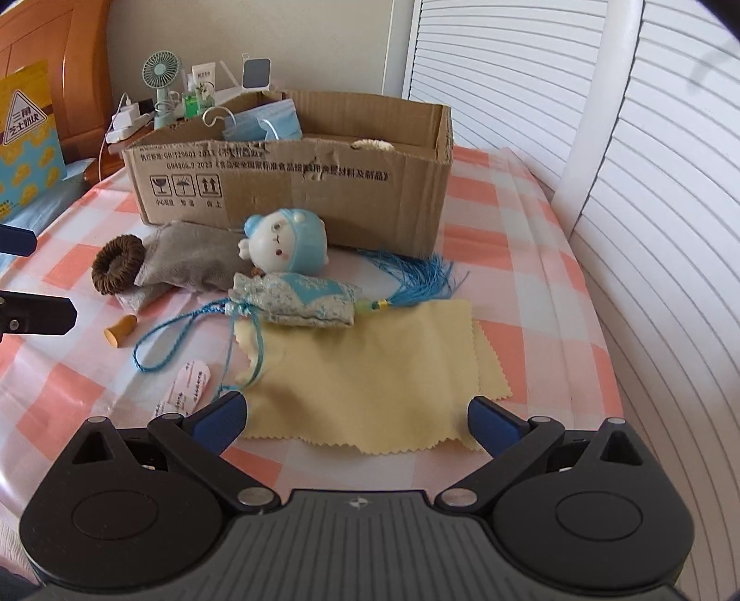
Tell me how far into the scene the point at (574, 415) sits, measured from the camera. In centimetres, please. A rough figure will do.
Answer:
16 centimetres
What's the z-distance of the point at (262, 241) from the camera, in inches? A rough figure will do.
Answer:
8 inches
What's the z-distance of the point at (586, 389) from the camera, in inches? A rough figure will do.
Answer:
7 inches
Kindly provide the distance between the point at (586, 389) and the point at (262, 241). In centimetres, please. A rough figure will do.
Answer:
21 centimetres
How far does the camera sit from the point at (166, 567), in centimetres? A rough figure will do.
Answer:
4 centimetres
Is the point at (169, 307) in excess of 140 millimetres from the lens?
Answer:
yes
